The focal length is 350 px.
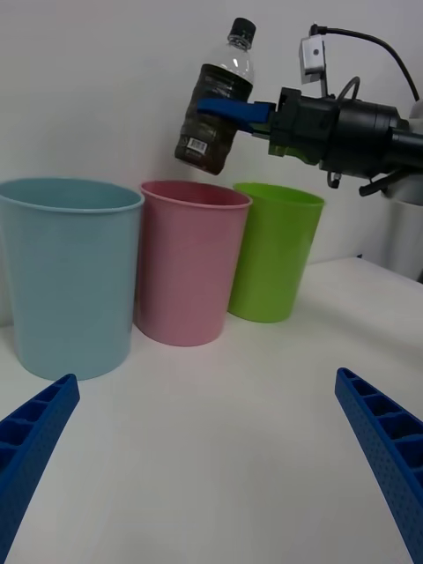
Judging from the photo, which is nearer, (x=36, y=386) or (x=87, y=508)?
(x=87, y=508)

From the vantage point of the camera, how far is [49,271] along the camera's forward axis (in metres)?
0.36

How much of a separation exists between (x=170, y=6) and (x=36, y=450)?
0.57m

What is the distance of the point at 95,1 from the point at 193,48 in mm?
145

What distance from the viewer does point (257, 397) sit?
0.42 metres

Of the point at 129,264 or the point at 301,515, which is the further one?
the point at 129,264

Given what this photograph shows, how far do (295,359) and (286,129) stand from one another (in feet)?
1.04

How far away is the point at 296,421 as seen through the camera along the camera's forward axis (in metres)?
0.39

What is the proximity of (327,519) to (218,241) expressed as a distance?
0.31m

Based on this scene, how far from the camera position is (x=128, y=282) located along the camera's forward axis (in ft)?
1.34

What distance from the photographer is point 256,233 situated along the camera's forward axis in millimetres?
539

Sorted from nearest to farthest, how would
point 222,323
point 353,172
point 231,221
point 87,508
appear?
point 87,508
point 353,172
point 231,221
point 222,323

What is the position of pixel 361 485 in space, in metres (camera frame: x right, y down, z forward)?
(0.146, 0.193, 0.330)

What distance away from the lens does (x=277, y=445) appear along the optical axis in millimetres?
360

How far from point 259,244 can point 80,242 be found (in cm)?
28.6

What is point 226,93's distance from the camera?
0.38 metres

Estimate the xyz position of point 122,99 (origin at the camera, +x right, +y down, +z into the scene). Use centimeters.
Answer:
(-12.4, -26.2, 48.8)

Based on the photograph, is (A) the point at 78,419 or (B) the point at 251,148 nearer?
(A) the point at 78,419

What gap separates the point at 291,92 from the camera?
34.2 centimetres

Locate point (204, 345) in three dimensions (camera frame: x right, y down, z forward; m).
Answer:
(-0.008, 0.091, 0.516)

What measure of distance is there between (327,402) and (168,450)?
207mm

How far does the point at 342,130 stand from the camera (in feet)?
1.08

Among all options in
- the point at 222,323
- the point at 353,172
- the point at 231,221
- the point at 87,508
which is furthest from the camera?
the point at 222,323
